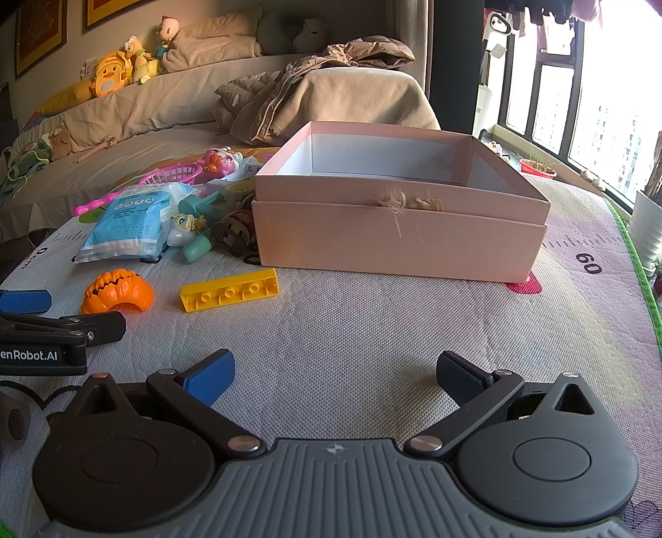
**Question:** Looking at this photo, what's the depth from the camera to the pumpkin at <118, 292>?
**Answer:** 16.1 centimetres

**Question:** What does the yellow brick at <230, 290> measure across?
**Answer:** 1.7 centimetres

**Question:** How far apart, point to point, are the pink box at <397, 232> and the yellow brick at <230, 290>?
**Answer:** 10.9 centimetres

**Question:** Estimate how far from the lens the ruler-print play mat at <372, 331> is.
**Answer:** 17.1 centimetres

